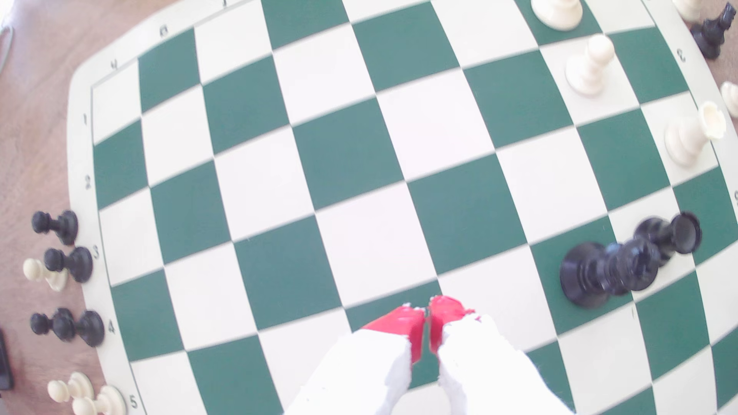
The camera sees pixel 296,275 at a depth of 0.180 m.
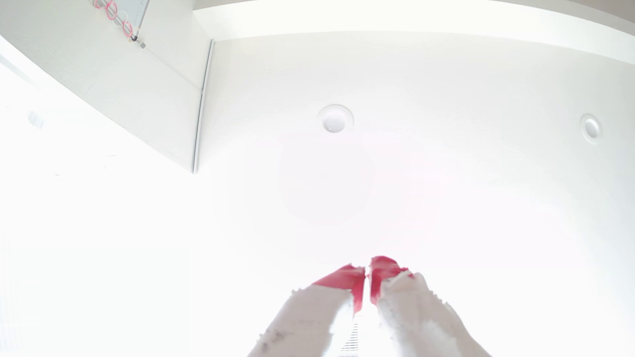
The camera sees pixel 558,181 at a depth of 0.573 m.
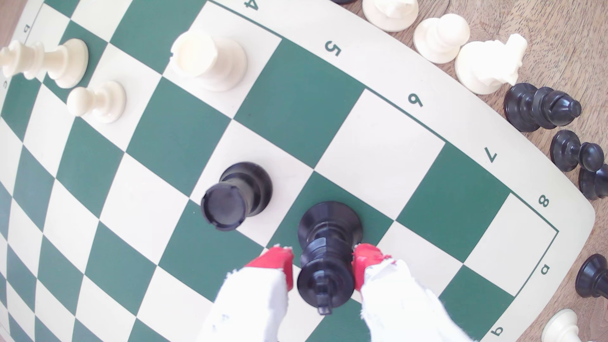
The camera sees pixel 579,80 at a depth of 0.138 m.
